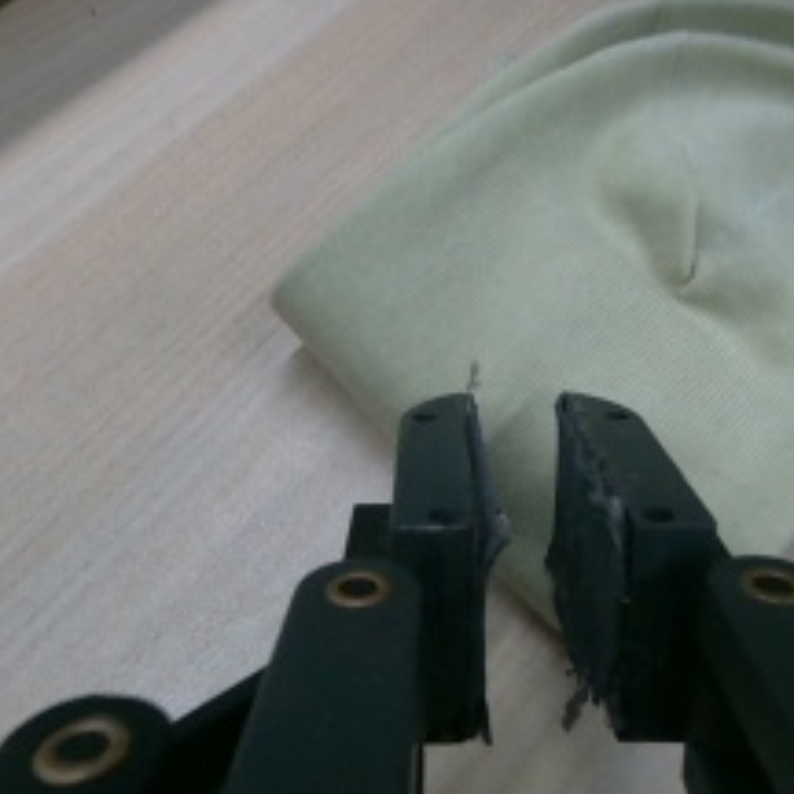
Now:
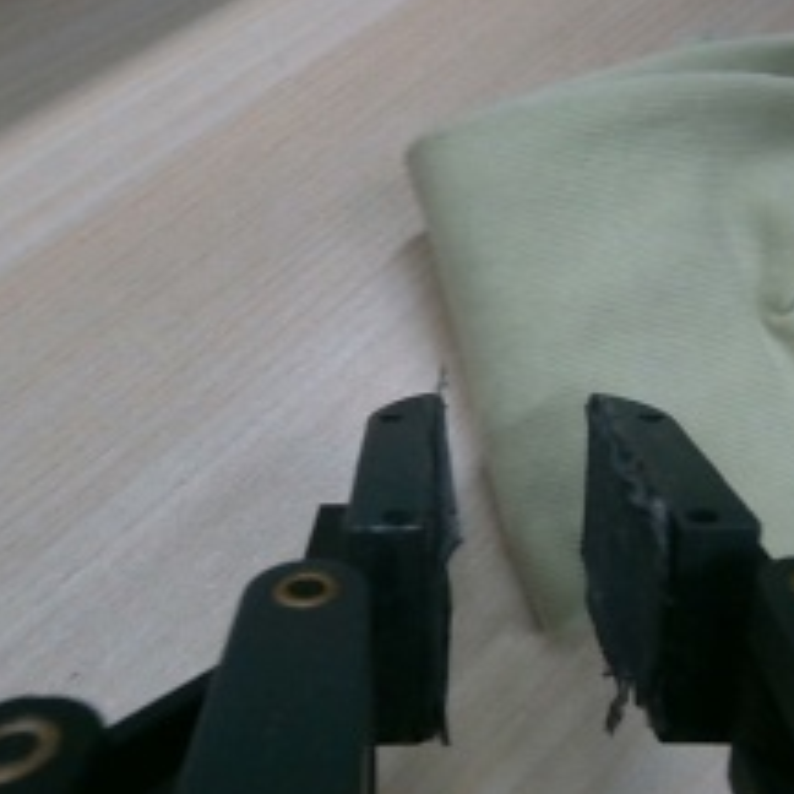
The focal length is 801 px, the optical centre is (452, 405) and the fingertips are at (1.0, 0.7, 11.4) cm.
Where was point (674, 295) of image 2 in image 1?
[586, 316]
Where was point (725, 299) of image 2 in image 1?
[632, 296]
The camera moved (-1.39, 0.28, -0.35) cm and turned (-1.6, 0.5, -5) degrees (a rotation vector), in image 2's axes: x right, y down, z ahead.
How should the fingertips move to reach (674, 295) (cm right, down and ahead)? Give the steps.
In image 1: (586, 316)
Lens distortion: small
Without the rotation = (586, 316) rotated by (1.6, -0.5, 5) degrees = (587, 305)
Parallax in x = 587 − 674 = -87 px
Pixels from centre = 587 − 452 = 135 px
Depth = (focal length × move right − pixels from centre × move ahead) ÷ parallax = (801 × (-1.39) − 135 × (-0.35)) ÷ (-87) = (-1113.39 − (-47.25)) ÷ (-87) = -1066.14 ÷ (-87) = 12.3 cm
Right of the camera = (x − centre x) × depth ÷ focal length = (674 − 452) × 12.3 ÷ 801 = 3.4 cm
Down from the camera = (y − centre y) × depth ÷ focal length = (295 − 405) × 12.3 ÷ 801 = -1.7 cm
From the fingertips = (right, down, depth) − fingertips = (3.4, -1.7, 12.3) − (1.0, 0.7, 11.4) = (2.4, -2.4, 0.9) cm
Between the fingers? no
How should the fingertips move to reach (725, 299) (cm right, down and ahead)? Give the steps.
In image 1: (632, 296)
Lens distortion: small
Without the rotation = (632, 296) rotated by (1.6, -0.5, 5) degrees = (635, 289)
Parallax in x = 635 − 725 = -90 px
Pixels from centre = 635 − 452 = 183 px
Depth = (focal length × move right − pixels from centre × move ahead) ÷ parallax = (801 × (-1.39) − 183 × (-0.35)) ÷ (-90) = (-1113.39 − (-64.05)) ÷ (-90) = -1049.34 ÷ (-90) = 11.7 cm
Right of the camera = (x − centre x) × depth ÷ focal length = (725 − 452) × 11.7 ÷ 801 = 4.0 cm
Down from the camera = (y − centre y) × depth ÷ focal length = (299 − 405) × 11.7 ÷ 801 = -1.5 cm
From the fingertips = (right, down, depth) − fingertips = (4.0, -1.5, 11.7) − (1.0, 0.7, 11.4) = (3.0, -2.2, 0.3) cm
Between the fingers? no
